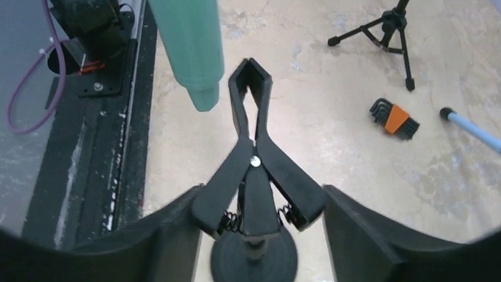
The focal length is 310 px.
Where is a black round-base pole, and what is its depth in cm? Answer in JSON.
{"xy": [236, 270], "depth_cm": 37.5}
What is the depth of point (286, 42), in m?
0.587
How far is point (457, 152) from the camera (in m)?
0.476
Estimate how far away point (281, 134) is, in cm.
48.6
